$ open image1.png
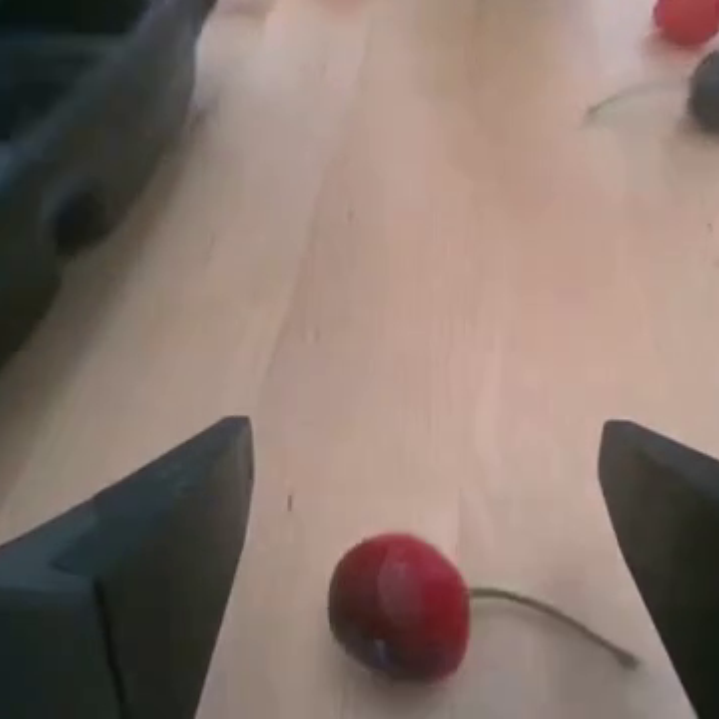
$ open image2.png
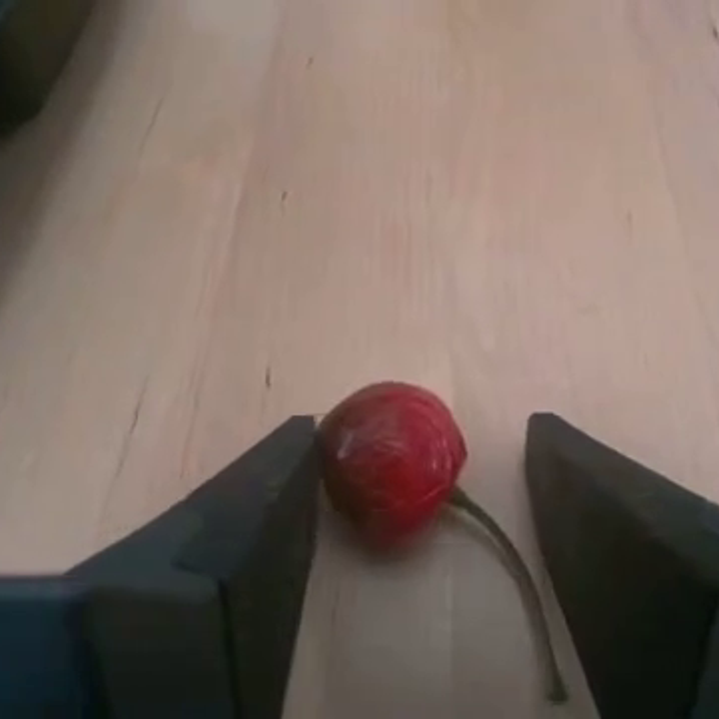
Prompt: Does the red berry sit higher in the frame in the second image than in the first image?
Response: Yes

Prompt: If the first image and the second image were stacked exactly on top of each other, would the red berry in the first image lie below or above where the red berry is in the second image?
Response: Below

